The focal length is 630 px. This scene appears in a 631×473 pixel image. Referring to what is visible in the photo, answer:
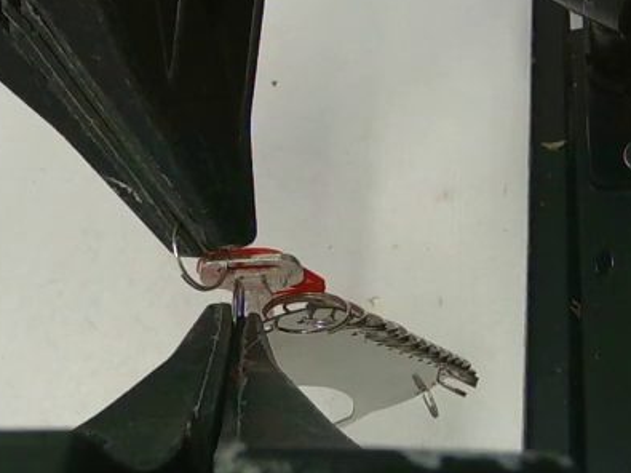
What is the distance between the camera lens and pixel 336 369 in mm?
176

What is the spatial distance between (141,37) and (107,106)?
0.049 ft

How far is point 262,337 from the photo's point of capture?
4.76 inches

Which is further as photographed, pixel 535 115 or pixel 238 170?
pixel 535 115

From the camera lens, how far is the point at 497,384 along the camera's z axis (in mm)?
414

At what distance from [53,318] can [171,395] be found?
0.558 m

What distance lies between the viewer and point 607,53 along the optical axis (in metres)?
0.451

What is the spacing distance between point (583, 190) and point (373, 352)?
1.082ft

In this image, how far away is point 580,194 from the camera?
1.488ft

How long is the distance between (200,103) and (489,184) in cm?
38.6

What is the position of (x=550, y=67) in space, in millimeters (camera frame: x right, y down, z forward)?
(182, -131, 511)

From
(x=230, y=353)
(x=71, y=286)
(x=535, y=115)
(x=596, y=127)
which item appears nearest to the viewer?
(x=230, y=353)

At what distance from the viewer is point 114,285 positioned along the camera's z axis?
1.907 ft

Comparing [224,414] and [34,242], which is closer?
[224,414]

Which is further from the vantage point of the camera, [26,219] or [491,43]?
[26,219]

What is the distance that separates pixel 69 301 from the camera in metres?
0.595

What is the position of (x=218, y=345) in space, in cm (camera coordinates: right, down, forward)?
(-1.8, 2.0, 11.4)

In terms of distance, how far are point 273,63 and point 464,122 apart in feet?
0.703

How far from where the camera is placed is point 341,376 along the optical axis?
0.179 m

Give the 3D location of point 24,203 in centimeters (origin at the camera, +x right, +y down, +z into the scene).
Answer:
(-33.2, -3.8, 69.0)

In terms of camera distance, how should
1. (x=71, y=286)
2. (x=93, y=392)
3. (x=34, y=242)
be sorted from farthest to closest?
(x=34, y=242)
(x=71, y=286)
(x=93, y=392)

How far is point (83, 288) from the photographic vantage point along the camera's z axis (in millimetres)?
595

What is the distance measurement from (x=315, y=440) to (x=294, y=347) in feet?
0.285
